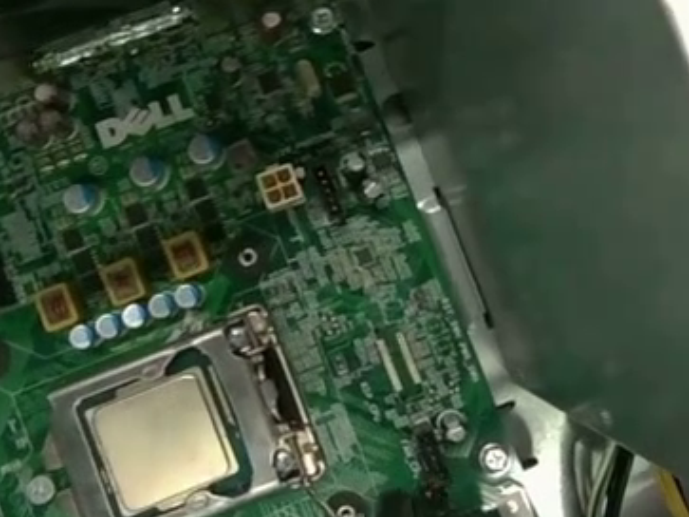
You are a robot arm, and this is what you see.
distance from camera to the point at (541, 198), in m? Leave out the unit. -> 0.134
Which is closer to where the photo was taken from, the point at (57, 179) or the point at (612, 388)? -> point at (612, 388)
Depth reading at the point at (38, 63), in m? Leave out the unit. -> 0.207
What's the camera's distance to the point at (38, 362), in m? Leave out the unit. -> 0.206
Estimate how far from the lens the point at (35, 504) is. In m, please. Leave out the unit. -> 0.205
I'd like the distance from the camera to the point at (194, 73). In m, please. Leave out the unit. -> 0.209
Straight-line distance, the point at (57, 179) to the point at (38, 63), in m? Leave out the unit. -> 0.033
